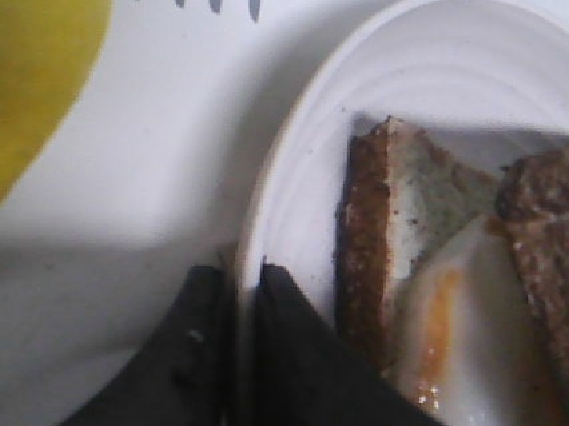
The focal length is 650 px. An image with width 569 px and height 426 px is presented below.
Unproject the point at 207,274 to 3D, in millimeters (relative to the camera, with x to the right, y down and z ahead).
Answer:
(-14, 11, 119)

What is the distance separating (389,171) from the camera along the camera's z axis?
0.157 m

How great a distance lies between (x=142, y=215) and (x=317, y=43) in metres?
0.072

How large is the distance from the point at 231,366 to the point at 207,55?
70 mm

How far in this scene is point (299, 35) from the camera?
167mm

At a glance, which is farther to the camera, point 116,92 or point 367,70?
point 367,70

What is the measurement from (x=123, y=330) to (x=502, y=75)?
13.5 centimetres

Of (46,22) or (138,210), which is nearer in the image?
(46,22)

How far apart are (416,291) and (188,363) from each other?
0.077m

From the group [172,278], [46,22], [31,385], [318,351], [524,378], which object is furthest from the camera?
[524,378]

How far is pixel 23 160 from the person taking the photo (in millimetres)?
70

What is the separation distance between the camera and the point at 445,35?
7.07 inches

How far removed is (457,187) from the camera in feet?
0.557

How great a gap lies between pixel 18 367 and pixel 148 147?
0.159 ft

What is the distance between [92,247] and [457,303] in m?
0.080

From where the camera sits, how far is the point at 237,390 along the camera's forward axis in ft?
0.373

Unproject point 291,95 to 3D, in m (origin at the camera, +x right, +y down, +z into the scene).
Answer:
(0.002, -0.029, 0.163)

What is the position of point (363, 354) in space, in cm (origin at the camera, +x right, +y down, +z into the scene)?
(1.7, 3.1, 15.0)

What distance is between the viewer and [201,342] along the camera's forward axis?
9.2 cm

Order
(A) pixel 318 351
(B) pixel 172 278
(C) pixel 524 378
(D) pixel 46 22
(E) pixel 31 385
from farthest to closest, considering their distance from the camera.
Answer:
(C) pixel 524 378 > (B) pixel 172 278 > (E) pixel 31 385 > (A) pixel 318 351 > (D) pixel 46 22

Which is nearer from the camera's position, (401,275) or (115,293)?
(115,293)

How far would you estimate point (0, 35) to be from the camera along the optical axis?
0.195 feet

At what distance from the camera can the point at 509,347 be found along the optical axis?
0.154 m
